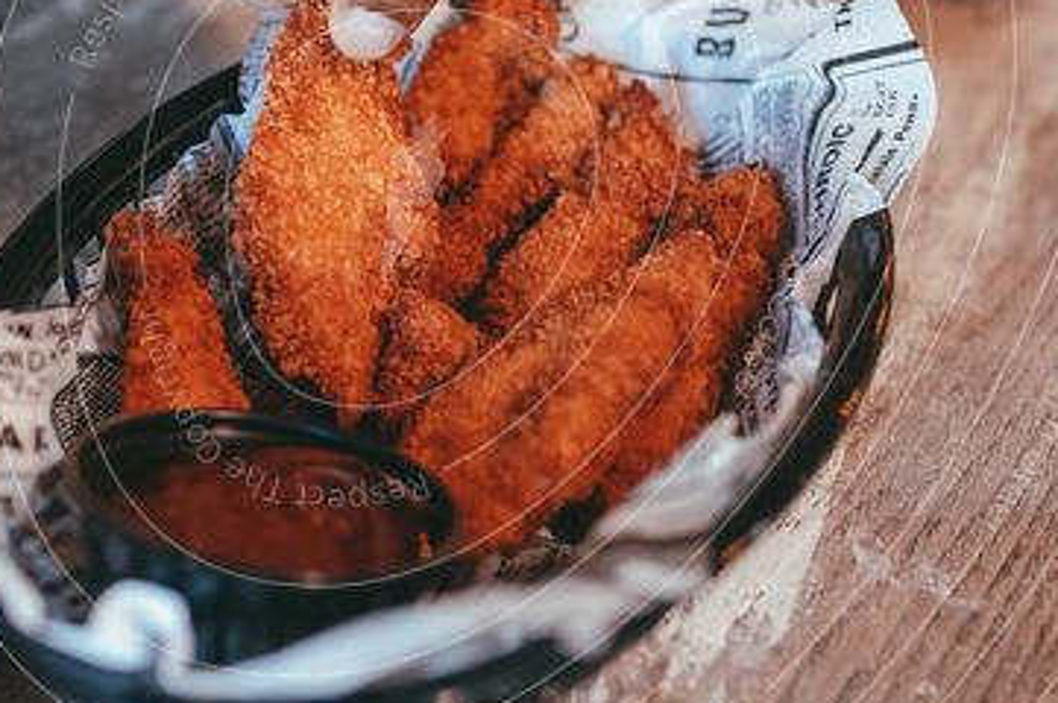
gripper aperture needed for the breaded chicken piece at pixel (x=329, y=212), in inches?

1.6 inches or so.

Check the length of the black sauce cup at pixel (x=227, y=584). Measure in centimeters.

close to 6.8 centimeters

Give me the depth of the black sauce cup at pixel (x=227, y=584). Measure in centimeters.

The camera is 40.7 centimeters from the black sauce cup at pixel (x=227, y=584).

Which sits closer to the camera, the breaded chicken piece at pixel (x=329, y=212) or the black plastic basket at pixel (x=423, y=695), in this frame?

The black plastic basket, by the look of it.

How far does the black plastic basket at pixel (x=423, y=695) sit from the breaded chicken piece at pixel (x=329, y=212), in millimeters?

Roughly 133 millimeters in a straight line.

